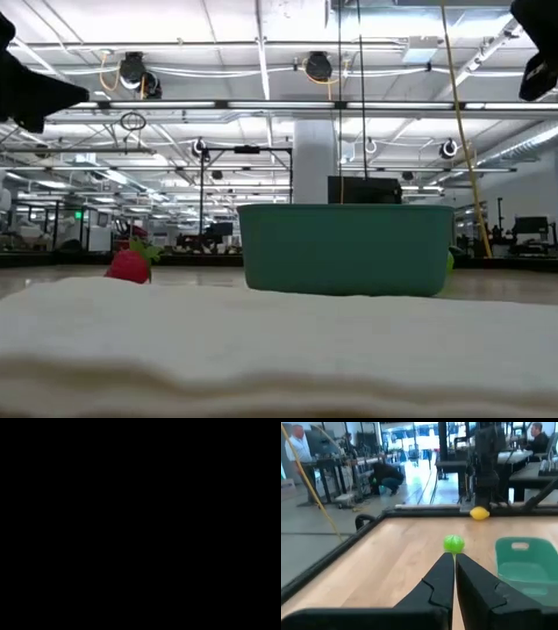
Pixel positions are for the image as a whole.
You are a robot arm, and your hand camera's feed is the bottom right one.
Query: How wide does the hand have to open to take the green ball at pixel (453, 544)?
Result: 4.7 cm
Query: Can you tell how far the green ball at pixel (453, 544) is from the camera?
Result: 49.0 cm
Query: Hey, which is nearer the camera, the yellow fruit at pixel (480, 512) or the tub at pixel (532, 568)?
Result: The tub
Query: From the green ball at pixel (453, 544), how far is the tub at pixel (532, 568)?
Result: 16.9 cm
